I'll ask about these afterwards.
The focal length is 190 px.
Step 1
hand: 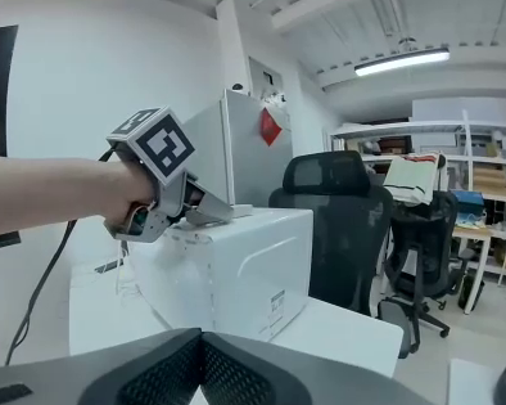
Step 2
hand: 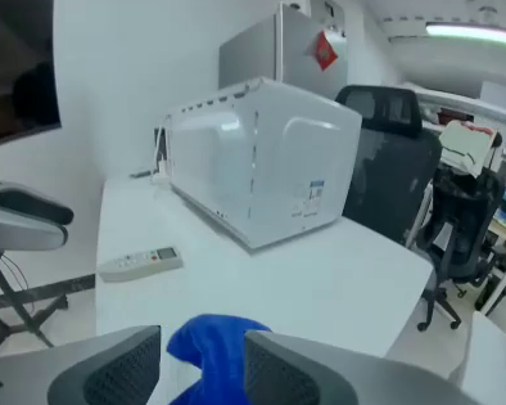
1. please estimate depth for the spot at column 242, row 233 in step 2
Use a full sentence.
The spot at column 242, row 233 in step 2 appears at a camera distance of 32.6 centimeters.
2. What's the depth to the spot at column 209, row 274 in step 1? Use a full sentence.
In camera coordinates, the spot at column 209, row 274 in step 1 has a depth of 23.6 centimeters.
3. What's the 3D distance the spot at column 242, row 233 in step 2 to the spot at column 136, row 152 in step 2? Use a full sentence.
The straight-line distance between the spot at column 242, row 233 in step 2 and the spot at column 136, row 152 in step 2 is 93.5 centimeters.
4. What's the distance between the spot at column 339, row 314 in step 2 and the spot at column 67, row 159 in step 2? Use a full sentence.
The direct distance between the spot at column 339, row 314 in step 2 and the spot at column 67, row 159 in step 2 works out to 120.7 centimeters.
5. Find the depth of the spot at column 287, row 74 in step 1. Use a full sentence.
The distance from the camera to the spot at column 287, row 74 in step 1 comes out to 187.7 centimeters.
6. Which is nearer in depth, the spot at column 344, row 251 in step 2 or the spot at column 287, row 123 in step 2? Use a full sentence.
Comparing the spot at column 344, row 251 in step 2 and the spot at column 287, row 123 in step 2, the smaller distance from the camera belongs to the spot at column 287, row 123 in step 2.
